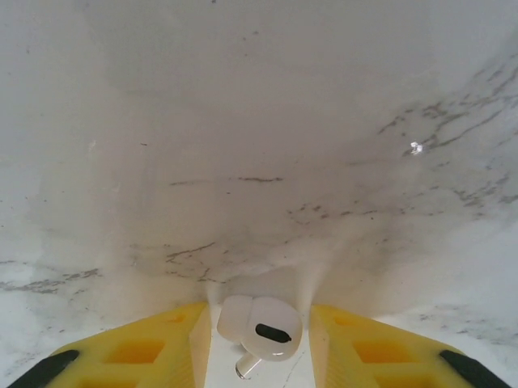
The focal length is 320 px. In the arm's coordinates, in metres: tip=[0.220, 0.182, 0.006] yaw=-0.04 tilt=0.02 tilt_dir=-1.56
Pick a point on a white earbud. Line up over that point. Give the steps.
White earbud: at (261, 327)
Going straight down, the gripper lands at: (260, 317)
Offset right in the picture ≈ 0.001 m
Offset up in the picture ≈ 0.005 m (measured in the arm's xy plane; from this camera angle, the point appears below the landing spot)
Picture right, in the arm's axes = (cos(yaw), sin(yaw)) = (cos(-0.04), sin(-0.04)) = (0.999, -0.040)
Picture up, in the arm's axes = (-sin(yaw), cos(yaw)) = (0.040, 0.999)
Move = offset right × picture right + offset up × picture up = 0.001 × (0.999, -0.040) + 0.005 × (0.040, 0.999) = (0.001, 0.005) m
Goal = tip + move = (0.220, 0.182) + (0.001, 0.005) = (0.221, 0.187) m
Distance to move = √(0.001² + 0.005²) = 0.005 m
Lined up already (within 0.02 m)? 0.005 < 0.02, so yes
